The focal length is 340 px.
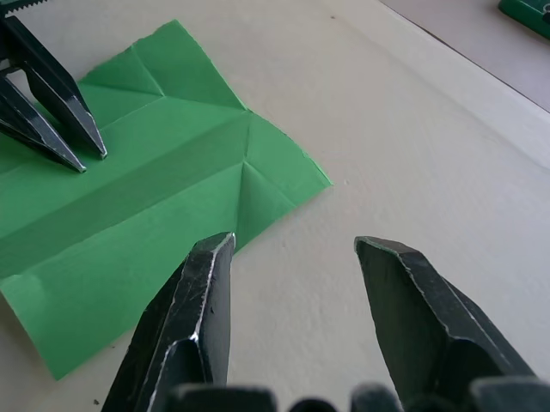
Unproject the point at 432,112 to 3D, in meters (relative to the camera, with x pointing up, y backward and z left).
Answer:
(0.054, -0.198, -0.094)

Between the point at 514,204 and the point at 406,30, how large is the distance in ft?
0.485

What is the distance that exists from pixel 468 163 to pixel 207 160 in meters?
0.139

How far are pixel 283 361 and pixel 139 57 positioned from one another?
0.594 feet

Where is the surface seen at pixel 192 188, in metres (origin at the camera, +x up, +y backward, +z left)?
(0.007, -0.157, 0.038)

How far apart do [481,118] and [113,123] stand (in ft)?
0.706

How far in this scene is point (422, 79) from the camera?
0.213 meters

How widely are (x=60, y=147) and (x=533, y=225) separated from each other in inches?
9.17

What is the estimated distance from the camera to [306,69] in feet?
0.663

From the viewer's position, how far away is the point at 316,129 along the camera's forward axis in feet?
0.581

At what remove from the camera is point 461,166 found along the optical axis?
0.179 metres

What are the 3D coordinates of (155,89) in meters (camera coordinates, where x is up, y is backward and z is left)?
(0.066, -0.194, 0.069)

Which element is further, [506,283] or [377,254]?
[506,283]

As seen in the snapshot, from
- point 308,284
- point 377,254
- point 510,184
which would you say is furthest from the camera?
point 510,184

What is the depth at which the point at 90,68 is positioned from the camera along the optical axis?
190 millimetres

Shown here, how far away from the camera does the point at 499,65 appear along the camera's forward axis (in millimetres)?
235

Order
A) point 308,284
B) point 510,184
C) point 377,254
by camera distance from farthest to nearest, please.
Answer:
point 510,184, point 308,284, point 377,254

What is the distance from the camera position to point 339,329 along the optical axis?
0.438ft

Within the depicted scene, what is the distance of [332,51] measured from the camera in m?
0.215

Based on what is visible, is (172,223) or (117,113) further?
(117,113)

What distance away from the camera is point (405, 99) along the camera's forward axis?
200 mm

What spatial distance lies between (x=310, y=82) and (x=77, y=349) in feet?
0.566

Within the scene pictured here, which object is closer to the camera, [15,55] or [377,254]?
[377,254]
